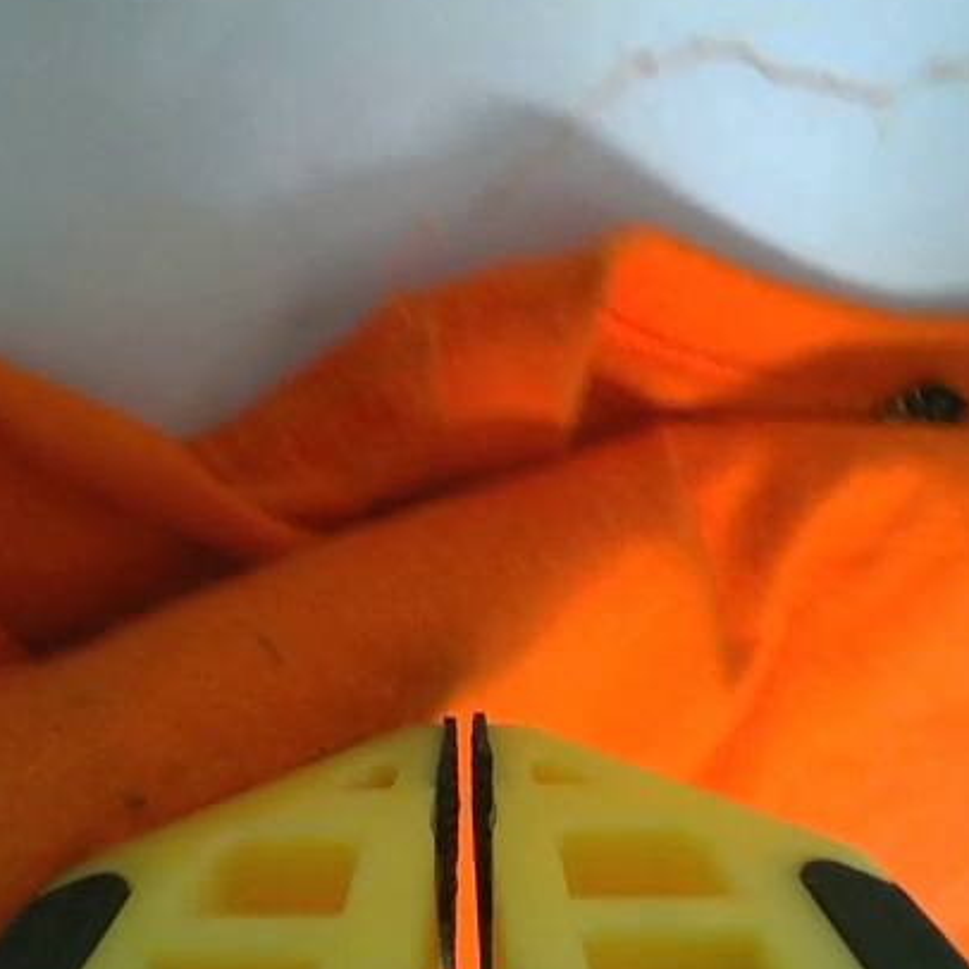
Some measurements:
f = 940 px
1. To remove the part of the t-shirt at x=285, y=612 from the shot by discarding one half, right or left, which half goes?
left
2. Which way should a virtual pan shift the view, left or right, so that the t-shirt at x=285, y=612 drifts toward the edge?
right
